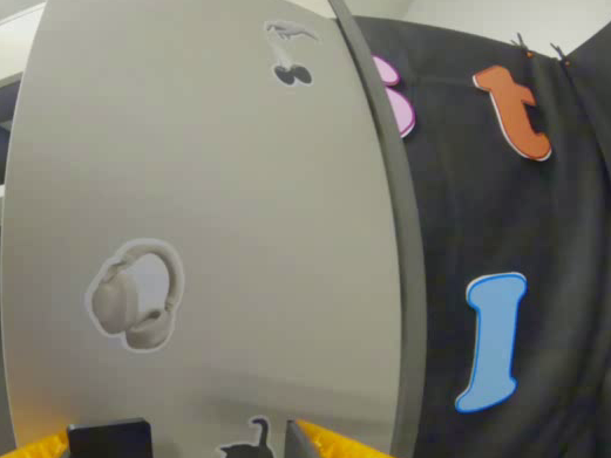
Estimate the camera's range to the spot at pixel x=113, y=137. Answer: 14.3 centimeters.
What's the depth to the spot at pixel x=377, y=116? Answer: 30.0 centimeters.
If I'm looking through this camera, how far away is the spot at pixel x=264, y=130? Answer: 20.4 centimeters.
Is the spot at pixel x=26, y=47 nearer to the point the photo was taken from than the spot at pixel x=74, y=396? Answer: No.
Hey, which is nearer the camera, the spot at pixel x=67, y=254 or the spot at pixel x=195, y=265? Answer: The spot at pixel x=67, y=254.
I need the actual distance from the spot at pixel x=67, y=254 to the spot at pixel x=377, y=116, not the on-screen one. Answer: 26.3 centimeters.
